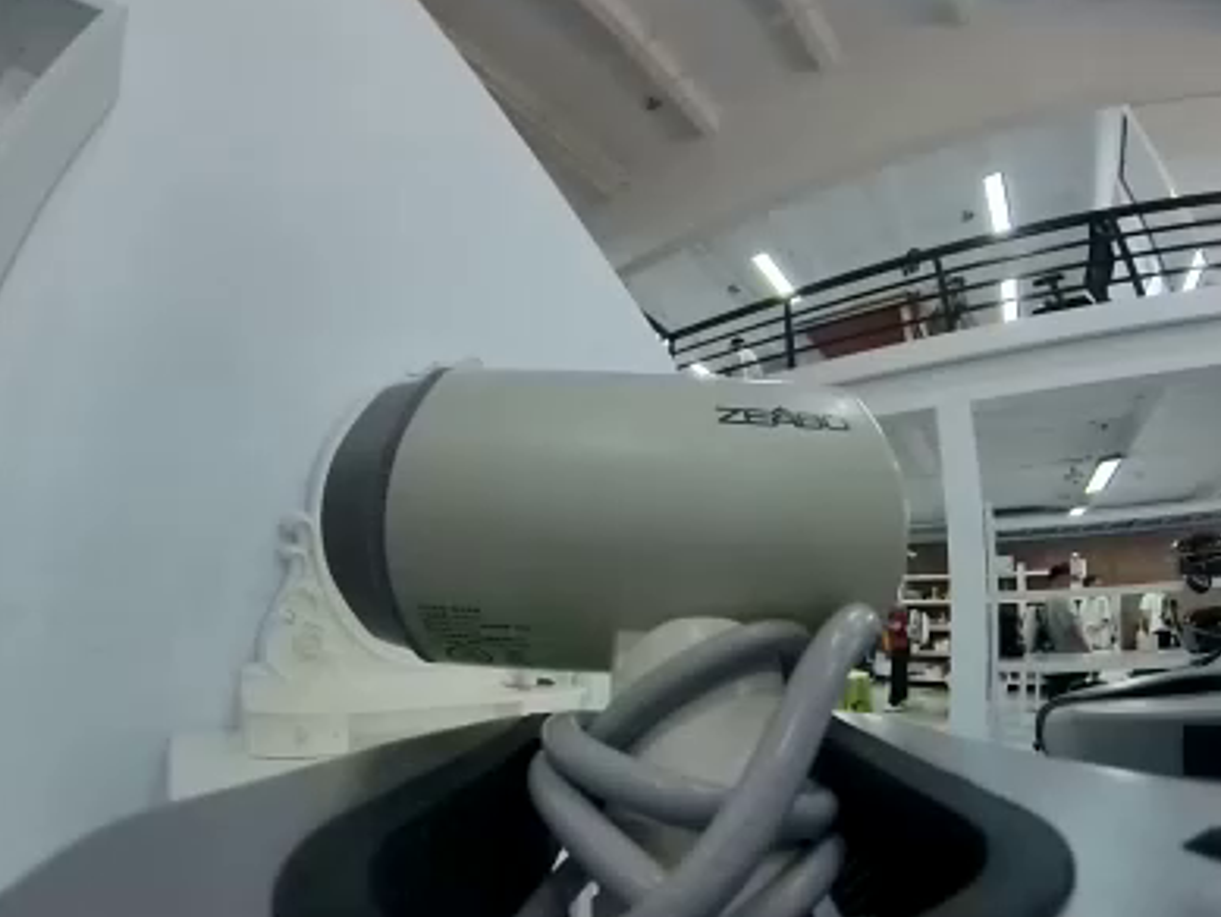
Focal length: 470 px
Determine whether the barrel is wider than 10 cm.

nope

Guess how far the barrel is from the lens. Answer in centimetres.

It's about 9.5 cm away.

